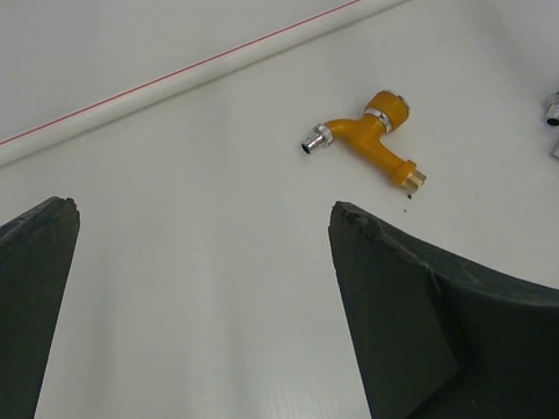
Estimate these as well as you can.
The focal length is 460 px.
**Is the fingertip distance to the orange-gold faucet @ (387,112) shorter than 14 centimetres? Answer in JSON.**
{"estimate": false}

